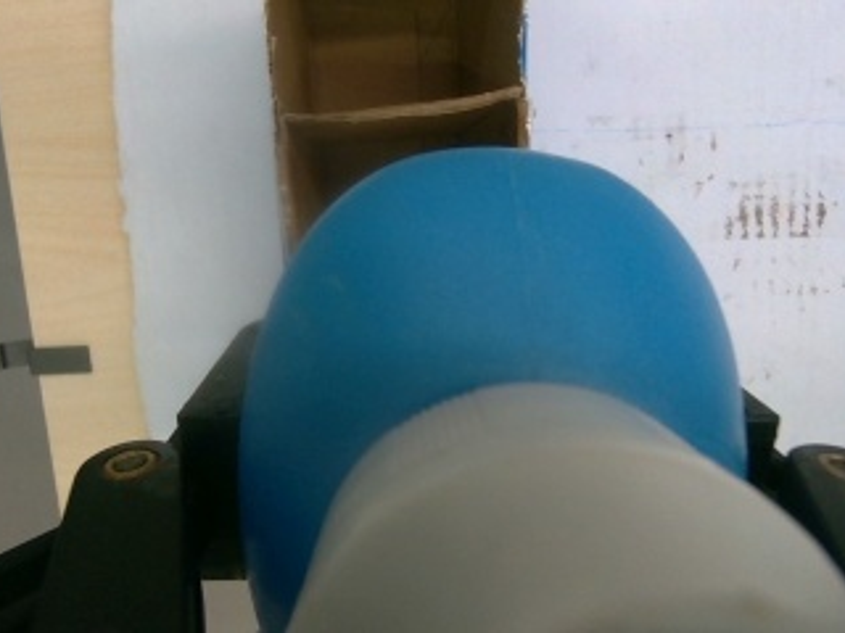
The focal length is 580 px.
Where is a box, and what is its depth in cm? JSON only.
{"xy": [394, 72], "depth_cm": 37.6}
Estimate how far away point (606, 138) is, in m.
0.395
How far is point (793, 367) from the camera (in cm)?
42.5
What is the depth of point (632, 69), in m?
0.388
